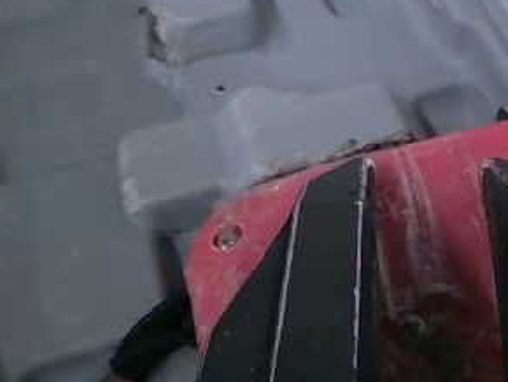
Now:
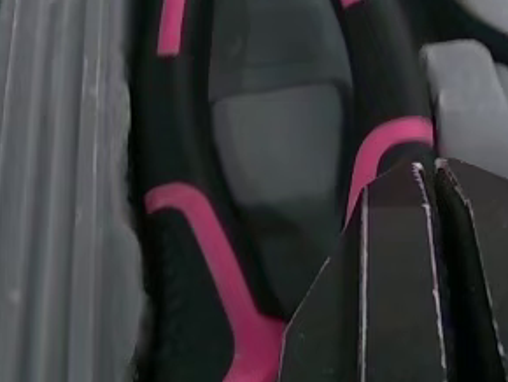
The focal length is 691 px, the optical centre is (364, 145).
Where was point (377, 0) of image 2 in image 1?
moved
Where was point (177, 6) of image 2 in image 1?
moved
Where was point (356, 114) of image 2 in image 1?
moved
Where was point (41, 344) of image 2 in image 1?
out of view
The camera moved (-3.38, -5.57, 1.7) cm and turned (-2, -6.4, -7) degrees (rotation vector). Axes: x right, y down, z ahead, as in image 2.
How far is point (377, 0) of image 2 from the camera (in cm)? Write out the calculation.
Same point in image 1: it moved, so can't triangulate
Depth by eye ≈ 13.3 cm
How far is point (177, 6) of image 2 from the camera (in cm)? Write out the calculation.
Same point in image 1: it moved, so can't triangulate
Depth by eye ≈ 13.7 cm
